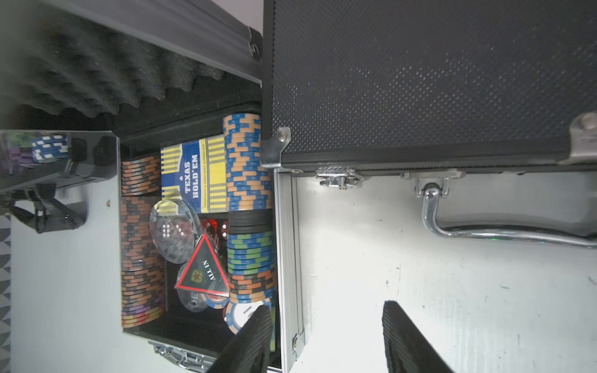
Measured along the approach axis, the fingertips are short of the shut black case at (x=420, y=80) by 50 millimetres.
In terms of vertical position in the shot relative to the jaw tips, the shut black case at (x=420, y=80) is further up.
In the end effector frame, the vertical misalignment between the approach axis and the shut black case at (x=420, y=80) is 87 millimetres up.
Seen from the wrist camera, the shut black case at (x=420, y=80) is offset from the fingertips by 50 millimetres to the right.
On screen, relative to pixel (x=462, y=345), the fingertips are higher.
